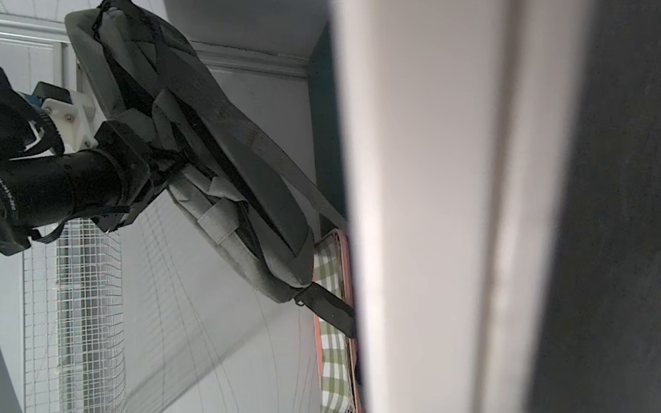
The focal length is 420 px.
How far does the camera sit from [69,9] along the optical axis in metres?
0.77

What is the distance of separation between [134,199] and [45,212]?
6.3 centimetres

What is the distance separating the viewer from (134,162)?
0.44 meters

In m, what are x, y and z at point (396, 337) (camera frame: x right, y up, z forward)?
(0.008, -0.014, 0.045)

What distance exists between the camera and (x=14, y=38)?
31.23 inches

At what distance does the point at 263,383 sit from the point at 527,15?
0.87 meters

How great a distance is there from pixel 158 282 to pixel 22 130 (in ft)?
1.45

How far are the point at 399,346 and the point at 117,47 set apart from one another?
0.50m

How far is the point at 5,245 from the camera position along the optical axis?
39.7 cm

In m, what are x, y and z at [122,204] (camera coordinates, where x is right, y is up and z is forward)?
(-0.183, -0.001, 0.435)

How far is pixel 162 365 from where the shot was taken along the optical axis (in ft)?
2.58

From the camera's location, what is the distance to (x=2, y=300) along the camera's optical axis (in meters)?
0.73

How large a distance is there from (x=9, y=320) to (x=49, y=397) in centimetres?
12.4

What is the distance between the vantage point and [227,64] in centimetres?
88.7

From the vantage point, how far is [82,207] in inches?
16.44

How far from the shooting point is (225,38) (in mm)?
858

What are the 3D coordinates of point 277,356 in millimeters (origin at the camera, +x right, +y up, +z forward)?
(-95, -276, 845)
